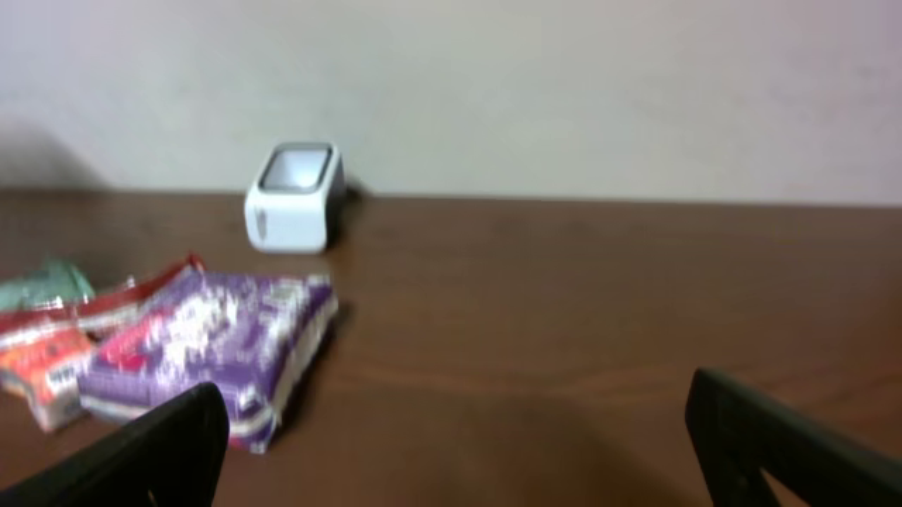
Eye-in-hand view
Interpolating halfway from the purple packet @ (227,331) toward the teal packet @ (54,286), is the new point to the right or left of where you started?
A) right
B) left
B
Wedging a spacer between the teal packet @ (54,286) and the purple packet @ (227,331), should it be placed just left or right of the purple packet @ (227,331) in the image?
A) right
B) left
B
